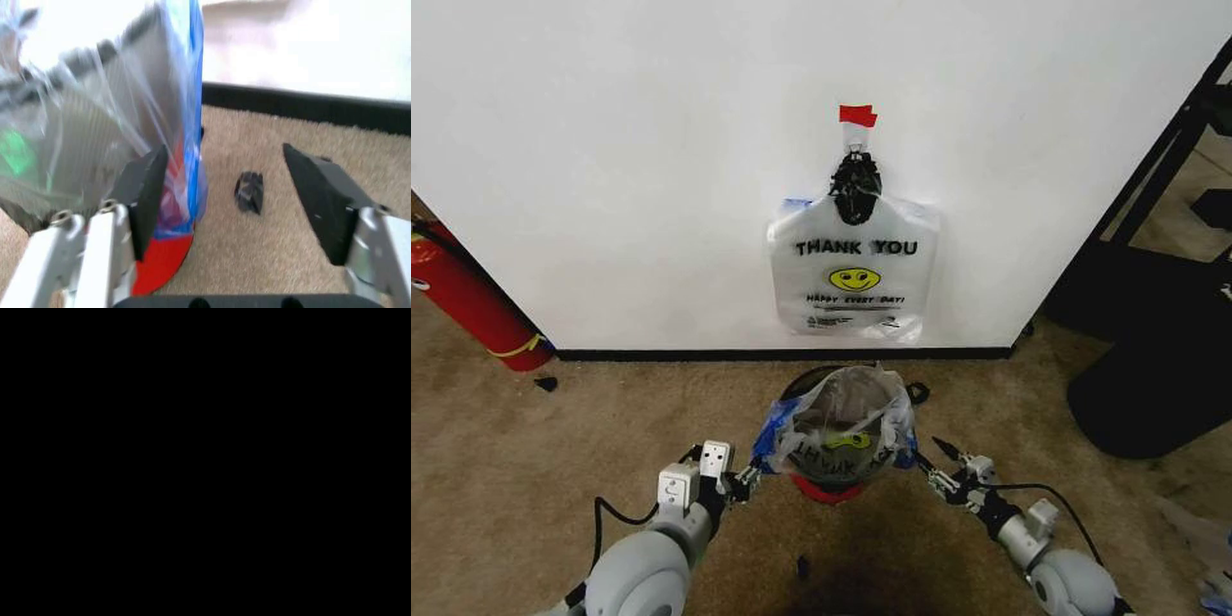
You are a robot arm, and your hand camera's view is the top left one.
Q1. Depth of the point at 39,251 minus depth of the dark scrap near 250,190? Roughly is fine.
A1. Roughly -308 mm

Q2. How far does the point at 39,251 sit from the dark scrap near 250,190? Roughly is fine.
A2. Roughly 337 mm

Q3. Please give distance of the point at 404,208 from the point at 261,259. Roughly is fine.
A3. Roughly 215 mm

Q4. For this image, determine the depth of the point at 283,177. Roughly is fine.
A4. Roughly 382 mm

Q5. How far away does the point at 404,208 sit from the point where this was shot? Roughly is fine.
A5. Roughly 300 mm

